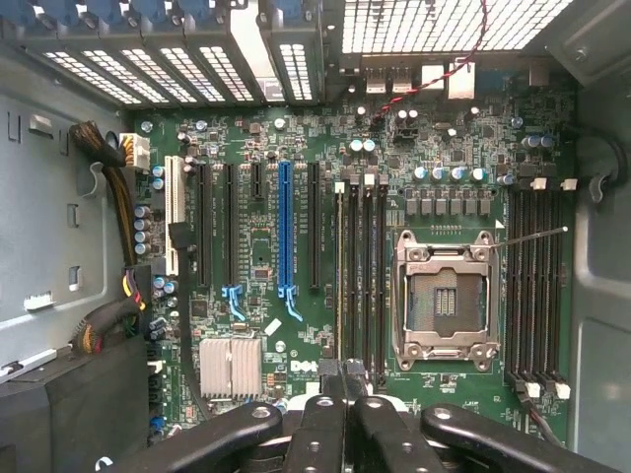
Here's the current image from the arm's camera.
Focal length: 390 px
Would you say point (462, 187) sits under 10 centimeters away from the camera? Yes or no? no
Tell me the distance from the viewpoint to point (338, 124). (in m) 0.282 meters
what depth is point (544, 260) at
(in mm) 274 millimeters
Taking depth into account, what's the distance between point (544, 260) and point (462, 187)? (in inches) 3.1 inches
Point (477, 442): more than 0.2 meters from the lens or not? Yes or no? no
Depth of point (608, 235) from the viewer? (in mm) 251 millimeters
